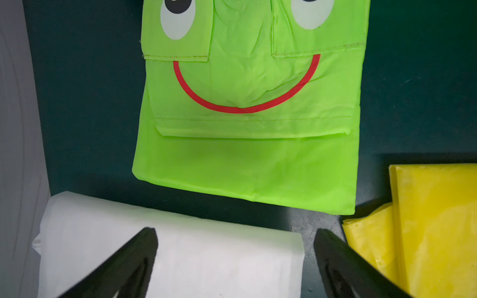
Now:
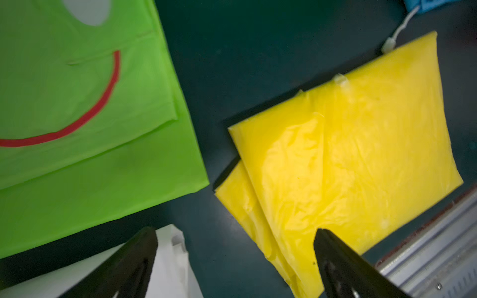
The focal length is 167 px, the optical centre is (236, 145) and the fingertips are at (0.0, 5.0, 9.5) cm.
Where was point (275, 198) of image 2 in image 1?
[428, 271]
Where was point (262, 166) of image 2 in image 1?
[428, 226]
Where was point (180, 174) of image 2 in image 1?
[327, 190]
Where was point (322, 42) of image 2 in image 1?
out of view
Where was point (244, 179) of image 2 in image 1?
[387, 227]
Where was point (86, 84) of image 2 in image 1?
[280, 76]
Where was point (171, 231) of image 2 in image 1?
[303, 242]
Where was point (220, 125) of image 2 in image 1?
[376, 157]
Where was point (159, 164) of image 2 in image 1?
[310, 171]
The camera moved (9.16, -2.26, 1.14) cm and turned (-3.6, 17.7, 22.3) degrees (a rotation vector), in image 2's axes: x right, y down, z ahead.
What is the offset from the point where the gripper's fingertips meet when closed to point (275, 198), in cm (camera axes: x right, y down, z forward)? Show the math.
In image 1: (428, 271)
Lens distortion: small
Corrected for the turn = (428, 271) rotated by (3.6, -17.7, -22.3) degrees = (355, 176)
Disparity in x = 355 - 275 = 80 px
Pixels from centre = 355 - 236 = 119 px
Depth = (focal length * move right - pixels from centre * move ahead) / disparity = (167 * 9.16 - 119 * 1.14) / 80 = (1529.72 - 135.66) / 80 = 1394.06 / 80 = 17.4 cm
Right of the camera: about 4.0 cm
Down from the camera: about 5.2 cm
From the fingertips = (right, down, depth) - fingertips = (4.0, 5.2, 17.4) - (0.0, 5.0, 9.5) = (4.0, 0.2, 7.9) cm
Would closing now pinch that exact spot? no
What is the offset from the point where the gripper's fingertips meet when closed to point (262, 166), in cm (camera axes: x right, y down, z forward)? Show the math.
In image 1: (428, 226)
Lens distortion: small
Corrected for the turn = (428, 226) rotated by (3.6, -17.7, -22.3) degrees = (346, 146)
Disparity in x = 346 - 262 = 84 px
Pixels from centre = 346 - 236 = 110 px
Depth = (focal length * move right - pixels from centre * move ahead) / disparity = (167 * 9.16 - 110 * 1.14) / 84 = (1529.72 - 125.4) / 84 = 1404.32 / 84 = 16.7 cm
Right of the camera = (x - centre x) * depth / focal length = (262 - 236) * 16.7 / 167 = 2.6 cm
Down from the camera = (y - centre y) * depth / focal length = (166 - 145) * 16.7 / 167 = 2.1 cm
From the fingertips = (right, down, depth) - fingertips = (2.6, 2.1, 16.7) - (0.0, 5.0, 9.5) = (2.6, -2.9, 7.2) cm
Would closing now pinch that exact spot? no
